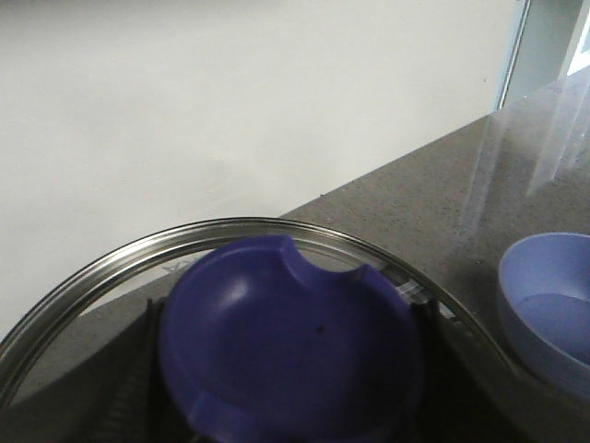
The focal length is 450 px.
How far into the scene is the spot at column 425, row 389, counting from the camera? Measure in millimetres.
94 millimetres.
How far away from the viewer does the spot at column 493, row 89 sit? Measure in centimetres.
70.0 centimetres.
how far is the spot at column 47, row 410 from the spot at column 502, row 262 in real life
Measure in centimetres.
35.3 centimetres.
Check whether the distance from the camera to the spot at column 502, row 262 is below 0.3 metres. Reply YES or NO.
NO.
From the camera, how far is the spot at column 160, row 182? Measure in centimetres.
39.3 centimetres.
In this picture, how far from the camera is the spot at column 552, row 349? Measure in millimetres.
297 millimetres.
